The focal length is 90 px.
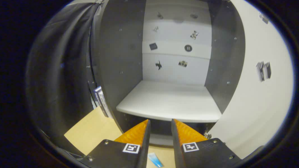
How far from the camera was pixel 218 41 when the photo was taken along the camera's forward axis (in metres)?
0.270

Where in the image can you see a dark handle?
[263, 71]

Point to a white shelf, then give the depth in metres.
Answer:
[170, 101], 0.312 metres

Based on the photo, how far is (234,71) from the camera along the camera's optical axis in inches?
7.00

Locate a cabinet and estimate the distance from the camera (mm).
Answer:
(120, 65), 294 mm

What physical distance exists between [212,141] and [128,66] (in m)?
0.357

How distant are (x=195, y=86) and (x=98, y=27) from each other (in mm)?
503

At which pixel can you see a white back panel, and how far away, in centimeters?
(176, 42), 41.3 centimeters

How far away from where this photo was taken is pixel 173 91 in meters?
0.388

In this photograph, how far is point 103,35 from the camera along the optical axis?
18.6 cm

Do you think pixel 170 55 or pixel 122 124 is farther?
pixel 170 55

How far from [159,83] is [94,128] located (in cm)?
59.2

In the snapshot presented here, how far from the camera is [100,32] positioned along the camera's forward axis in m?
0.169

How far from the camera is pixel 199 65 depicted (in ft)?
1.405

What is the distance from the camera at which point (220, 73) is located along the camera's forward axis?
0.272 meters

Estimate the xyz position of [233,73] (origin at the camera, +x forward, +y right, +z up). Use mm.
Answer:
(181, 241, 35)

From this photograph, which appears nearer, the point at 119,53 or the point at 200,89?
the point at 119,53

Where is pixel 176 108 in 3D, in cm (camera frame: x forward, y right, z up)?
(26.8, 8.2, -8.9)

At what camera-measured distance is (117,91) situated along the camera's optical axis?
0.291m

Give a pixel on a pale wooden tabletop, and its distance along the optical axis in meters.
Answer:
(91, 129), 0.493 meters

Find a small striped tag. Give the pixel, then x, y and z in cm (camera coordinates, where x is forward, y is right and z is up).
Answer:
[100, 99], at (54.1, -32.2, -11.5)

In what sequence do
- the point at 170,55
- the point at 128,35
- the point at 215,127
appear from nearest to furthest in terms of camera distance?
the point at 215,127 → the point at 128,35 → the point at 170,55

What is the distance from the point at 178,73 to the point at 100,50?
0.405 metres
